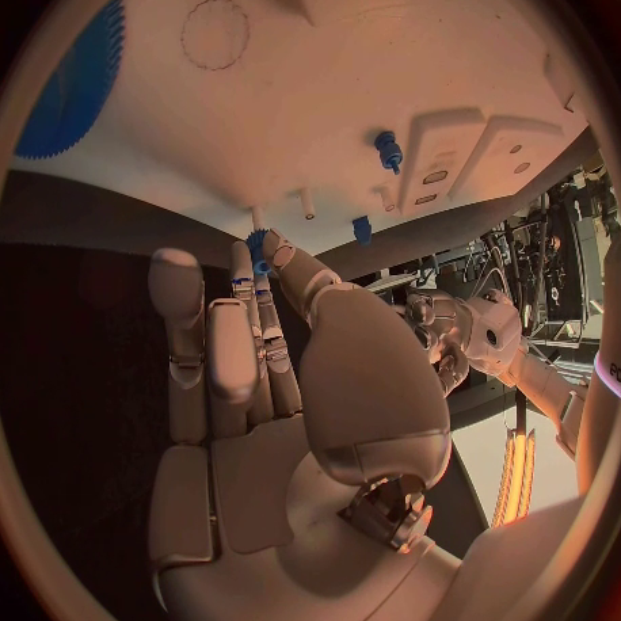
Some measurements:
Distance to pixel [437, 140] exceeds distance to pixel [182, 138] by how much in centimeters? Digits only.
2.5
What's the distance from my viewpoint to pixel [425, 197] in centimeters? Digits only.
15.5
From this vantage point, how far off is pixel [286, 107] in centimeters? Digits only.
6.5
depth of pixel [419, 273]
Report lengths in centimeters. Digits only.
144.1
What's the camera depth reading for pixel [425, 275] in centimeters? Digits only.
136.5
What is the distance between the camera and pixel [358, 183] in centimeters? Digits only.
13.7
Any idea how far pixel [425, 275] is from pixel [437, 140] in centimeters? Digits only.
156.4
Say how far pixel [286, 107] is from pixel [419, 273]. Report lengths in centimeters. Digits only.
169.6
